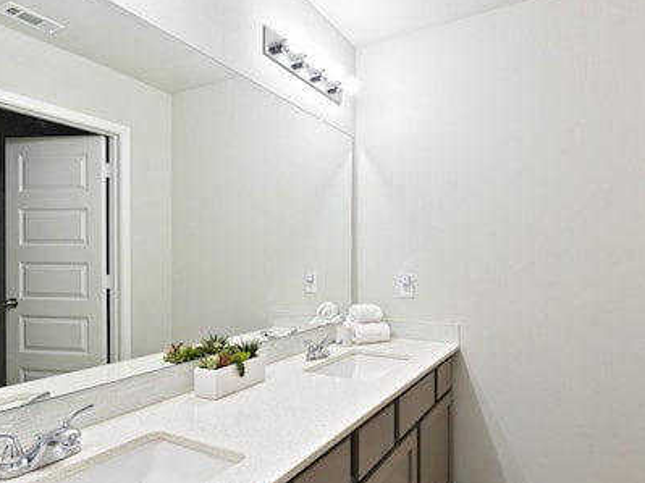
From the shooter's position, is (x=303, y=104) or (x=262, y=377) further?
(x=303, y=104)

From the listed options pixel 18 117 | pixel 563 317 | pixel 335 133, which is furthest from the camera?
pixel 335 133

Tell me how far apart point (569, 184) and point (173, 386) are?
1801 millimetres

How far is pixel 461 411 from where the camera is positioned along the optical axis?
7.00ft

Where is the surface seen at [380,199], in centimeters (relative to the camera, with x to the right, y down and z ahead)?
(33, -23, 240)

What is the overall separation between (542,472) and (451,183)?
1.43m

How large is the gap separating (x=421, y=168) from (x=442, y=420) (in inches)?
49.2

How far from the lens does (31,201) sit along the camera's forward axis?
114cm

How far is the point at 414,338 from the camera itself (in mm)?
2274

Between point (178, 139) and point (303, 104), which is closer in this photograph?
point (178, 139)

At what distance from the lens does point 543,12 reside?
2.00m

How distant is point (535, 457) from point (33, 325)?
2049 mm

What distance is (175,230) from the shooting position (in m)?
1.51

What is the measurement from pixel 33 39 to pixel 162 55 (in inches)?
15.7

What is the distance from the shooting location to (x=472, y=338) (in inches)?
83.2

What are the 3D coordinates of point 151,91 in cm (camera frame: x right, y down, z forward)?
(-53, -47, 144)

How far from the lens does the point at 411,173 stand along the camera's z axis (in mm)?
2314

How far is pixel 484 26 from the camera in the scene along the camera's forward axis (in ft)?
7.03

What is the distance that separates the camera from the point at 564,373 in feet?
6.20

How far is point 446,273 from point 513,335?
43 centimetres

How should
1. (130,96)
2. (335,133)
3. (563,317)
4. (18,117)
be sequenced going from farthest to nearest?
(335,133), (563,317), (130,96), (18,117)

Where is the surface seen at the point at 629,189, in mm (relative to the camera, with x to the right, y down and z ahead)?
(1302, -217, 1779)

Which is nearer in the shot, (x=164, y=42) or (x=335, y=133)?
(x=164, y=42)
